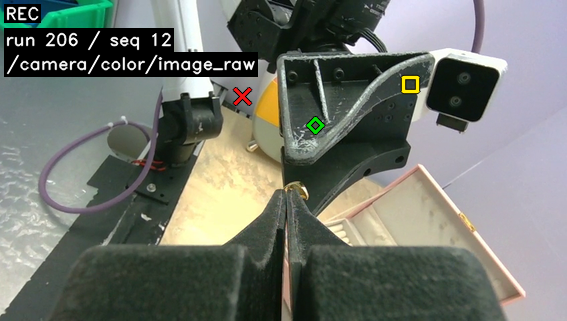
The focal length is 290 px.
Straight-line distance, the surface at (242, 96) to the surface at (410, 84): 632 millimeters.
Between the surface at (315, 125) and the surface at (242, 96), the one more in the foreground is the surface at (315, 125).
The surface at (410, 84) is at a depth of 187 millimeters.
